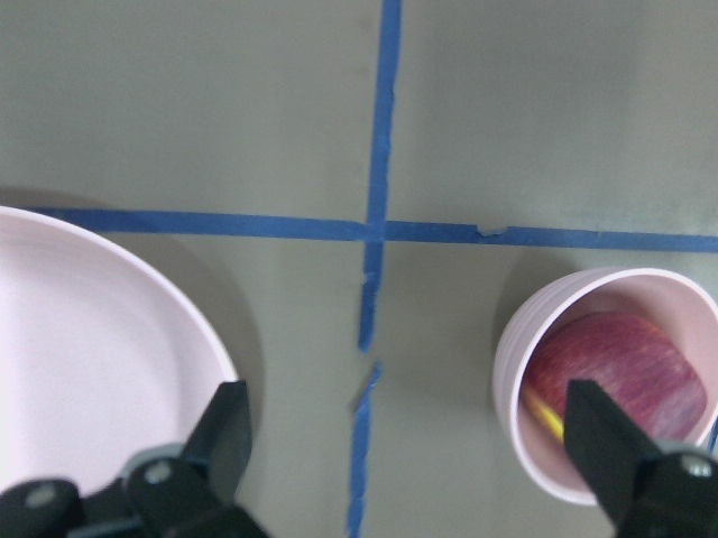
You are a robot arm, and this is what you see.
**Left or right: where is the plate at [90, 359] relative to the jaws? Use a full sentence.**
To grasp the plate at [90, 359], the jaws have to slide left.

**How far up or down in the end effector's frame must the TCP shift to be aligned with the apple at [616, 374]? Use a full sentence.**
For the arm to point straight at the apple at [616, 374], its up/down shift in the gripper's own frame is 2.8 centimeters down.

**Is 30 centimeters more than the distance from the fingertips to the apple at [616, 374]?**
yes

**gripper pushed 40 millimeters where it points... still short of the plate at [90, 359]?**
yes

